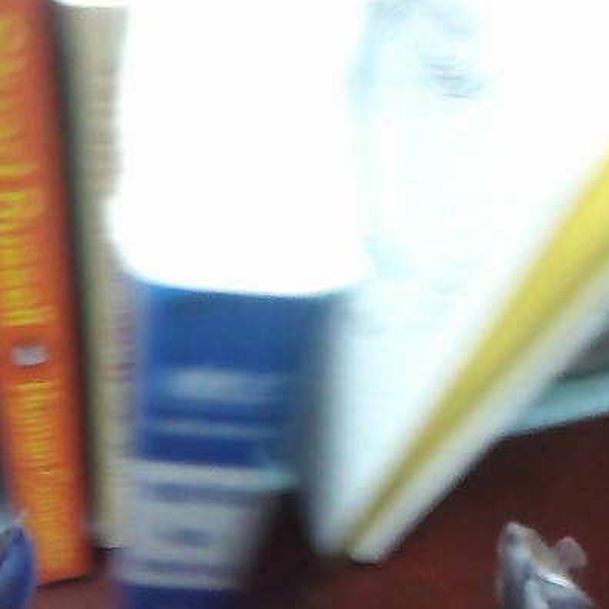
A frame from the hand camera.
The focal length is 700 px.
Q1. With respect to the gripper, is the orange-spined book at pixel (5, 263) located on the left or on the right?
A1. left

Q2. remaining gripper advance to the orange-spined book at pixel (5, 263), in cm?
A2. 6.9 cm ahead.

